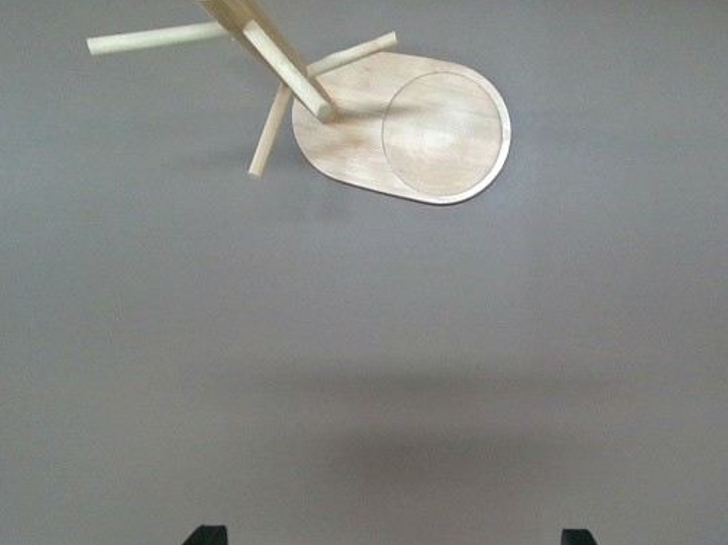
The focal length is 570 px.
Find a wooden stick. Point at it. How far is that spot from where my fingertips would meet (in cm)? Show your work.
Where the fingertips would meet: pixel (396, 538), depth ≈ 16.4 cm
Wooden stick: pixel (192, 32), depth ≈ 33.3 cm
Ahead = object depth - fingertip depth = 33.3 - 16.4 = 16.9 cm
Right of the fingertips ≈ -13.2 cm
Down from the fingertips ≈ -23.7 cm
Distance = sqrt(ahead^2 + right^2 + down^2) = sqrt(16.9^2 + (-13.2)^2 + (-23.7)^2) = 32.0 cm
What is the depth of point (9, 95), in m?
0.575
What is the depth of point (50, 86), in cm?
57.3
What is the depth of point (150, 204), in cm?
58.6
